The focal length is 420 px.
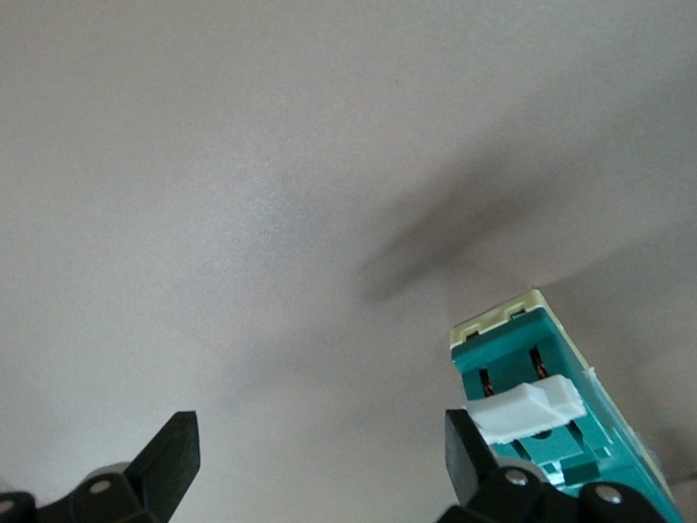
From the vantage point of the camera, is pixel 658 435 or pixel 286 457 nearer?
pixel 658 435

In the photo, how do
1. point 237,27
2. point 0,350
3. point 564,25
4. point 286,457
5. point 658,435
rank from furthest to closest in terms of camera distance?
point 0,350 → point 286,457 → point 658,435 → point 237,27 → point 564,25

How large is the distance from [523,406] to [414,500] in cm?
14.6

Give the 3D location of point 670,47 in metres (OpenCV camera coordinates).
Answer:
(0.105, -0.071, 0.138)

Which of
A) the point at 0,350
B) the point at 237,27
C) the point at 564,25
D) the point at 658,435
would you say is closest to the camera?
the point at 564,25

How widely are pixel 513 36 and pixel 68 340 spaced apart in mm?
312

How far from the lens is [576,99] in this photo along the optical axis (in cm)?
15.1

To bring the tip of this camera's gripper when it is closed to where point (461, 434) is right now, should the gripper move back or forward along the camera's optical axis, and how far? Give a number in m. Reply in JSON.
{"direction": "back", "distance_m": 0.035}

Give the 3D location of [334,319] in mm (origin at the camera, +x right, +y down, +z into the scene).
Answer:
(-8, 29, 217)

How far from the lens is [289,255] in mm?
209

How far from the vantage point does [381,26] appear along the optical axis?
0.159 meters

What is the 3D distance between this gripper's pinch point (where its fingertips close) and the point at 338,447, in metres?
0.103

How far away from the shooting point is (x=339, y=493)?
27.0 centimetres

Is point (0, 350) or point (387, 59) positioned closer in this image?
point (387, 59)

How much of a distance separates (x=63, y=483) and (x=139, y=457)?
337 millimetres

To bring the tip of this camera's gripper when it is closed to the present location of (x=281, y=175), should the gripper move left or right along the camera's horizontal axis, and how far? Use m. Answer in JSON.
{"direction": "left", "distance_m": 0.021}

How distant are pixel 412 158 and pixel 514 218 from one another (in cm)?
4.9

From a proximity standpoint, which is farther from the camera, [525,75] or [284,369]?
[284,369]

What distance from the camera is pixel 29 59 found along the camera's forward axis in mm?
205

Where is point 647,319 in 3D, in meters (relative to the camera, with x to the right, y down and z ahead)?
(0.124, 0.024, 0.175)

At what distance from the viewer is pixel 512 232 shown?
176 millimetres

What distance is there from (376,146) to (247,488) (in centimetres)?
25.2

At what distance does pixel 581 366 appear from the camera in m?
0.171

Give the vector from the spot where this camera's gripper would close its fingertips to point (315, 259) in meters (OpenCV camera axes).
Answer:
(-0.007, -0.061, 0.042)

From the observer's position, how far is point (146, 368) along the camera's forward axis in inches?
10.68

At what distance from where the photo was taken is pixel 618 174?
0.514 feet

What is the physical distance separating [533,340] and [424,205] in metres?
0.070
